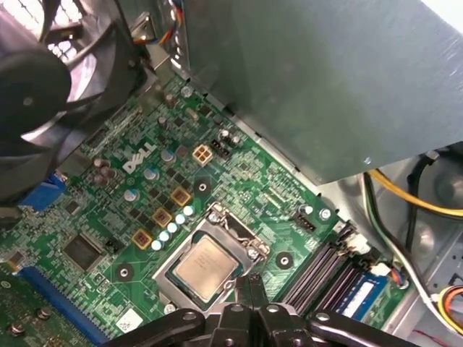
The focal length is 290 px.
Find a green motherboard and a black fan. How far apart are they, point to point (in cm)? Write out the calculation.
Green motherboard: pixel (161, 155), depth ≈ 19.3 cm
Black fan: pixel (37, 83), depth ≈ 9.9 cm
Offset in the image plane ≈ 2.8 cm
Depth offset = 19.3 - 9.9 = 9.4 cm
Distance = sqrt(offset in the image plane^2 + depth offset^2) = sqrt(2.8^2 + 9.4^2) = 9.8 cm
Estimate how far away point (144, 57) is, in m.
0.178
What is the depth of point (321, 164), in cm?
18.2
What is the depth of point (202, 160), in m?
0.199
